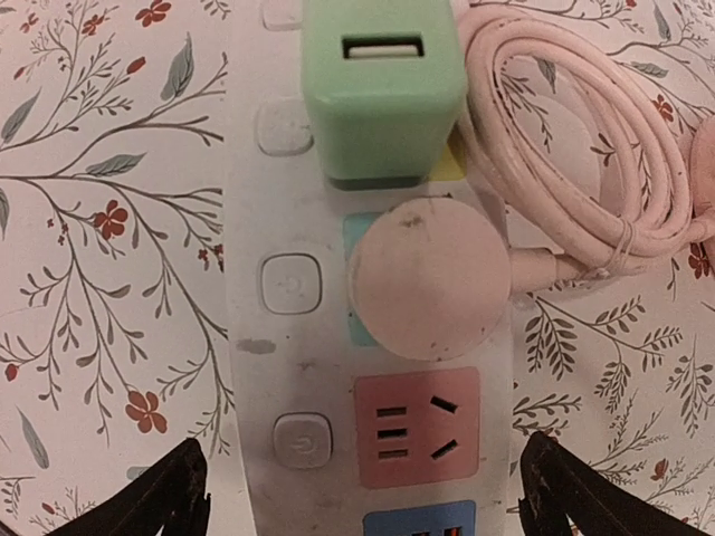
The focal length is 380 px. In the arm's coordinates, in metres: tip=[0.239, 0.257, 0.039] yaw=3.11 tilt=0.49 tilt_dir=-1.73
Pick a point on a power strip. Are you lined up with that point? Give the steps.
Power strip: at (369, 441)
Spot straight below the gripper: (363, 462)
Gap right in the picture ~ 0.001 m
Gap up in the picture ~ 0.007 m
Picture right, in the arm's axes = (cos(yaw), sin(yaw)) = (cos(3.11), sin(3.11)) = (-1.000, 0.032)
Picture up, in the arm's axes = (-sin(yaw), cos(yaw)) = (-0.032, -1.000)
Move = gap right * picture right + gap up * picture up = 0.001 * (-1.000, 0.032) + 0.007 * (-0.032, -1.000) = (-0.001, -0.007) m
Target = tip + move = (0.239, 0.257) + (-0.001, -0.007) = (0.238, 0.250) m
Distance to move = sqrt((-0.001)**2 + (-0.007)**2) = 0.007 m
Lined up (within 0.02 m)? 0.007 < 0.02, so yes
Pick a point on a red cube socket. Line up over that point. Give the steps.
Red cube socket: at (418, 418)
Spot straight below the gripper: (363, 462)
Gap right in the picture ~ 0.014 m
Gap up in the picture ~ 0.012 m
Picture right, in the arm's axes = (cos(yaw), sin(yaw)) = (cos(3.11), sin(3.11)) = (-1.000, 0.032)
Picture up, in the arm's axes = (-sin(yaw), cos(yaw)) = (-0.032, -1.000)
Move = gap right * picture right + gap up * picture up = 0.014 * (-1.000, 0.032) + 0.012 * (-0.032, -1.000) = (-0.014, -0.012) m
Target = tip + move = (0.239, 0.257) + (-0.014, -0.012) = (0.225, 0.245) m
Distance to move = sqrt((-0.014)**2 + (-0.012)**2) = 0.018 m
Lined up to begin with (within 0.02 m)? 0.018 < 0.02, so yes
